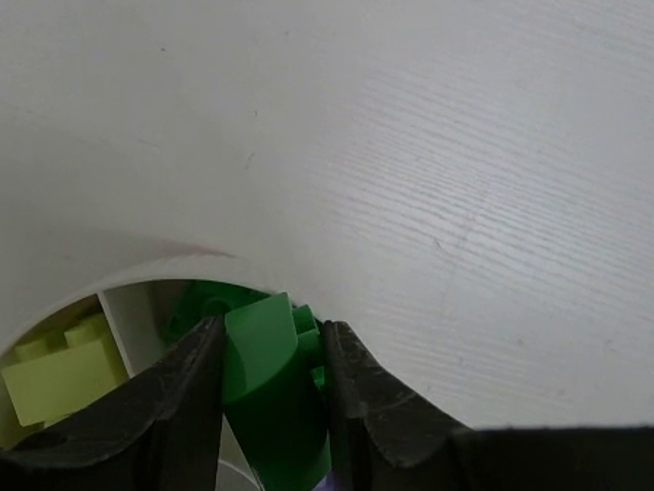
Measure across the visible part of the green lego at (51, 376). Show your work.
True size ~ 3.4 cm
Edge pixels: (9, 393), (117, 351)
Apparent size = sqrt((117 - 9)**2 + (393 - 351)**2) = 116 px
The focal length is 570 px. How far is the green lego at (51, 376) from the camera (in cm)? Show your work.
Distance = focal length * true size / apparent size = 570 * 3.4 / 116 = 16.7 cm
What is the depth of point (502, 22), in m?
0.256
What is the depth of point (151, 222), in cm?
25.4
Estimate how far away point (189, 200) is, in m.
0.254
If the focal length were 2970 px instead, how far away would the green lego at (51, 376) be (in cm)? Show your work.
Distance = focal length * true size / apparent size = 2970 * 3.4 / 116 = 87.1 cm
